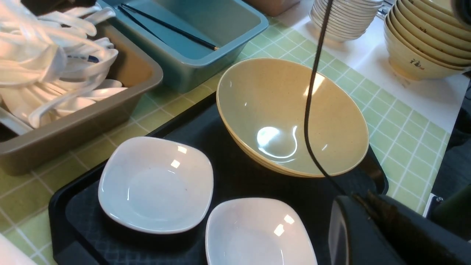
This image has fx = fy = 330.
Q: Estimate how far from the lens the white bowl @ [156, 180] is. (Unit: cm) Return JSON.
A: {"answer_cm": 42.5}
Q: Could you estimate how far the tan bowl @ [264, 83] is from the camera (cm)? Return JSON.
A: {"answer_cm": 54.2}
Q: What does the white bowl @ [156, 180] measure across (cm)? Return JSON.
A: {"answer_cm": 12.9}
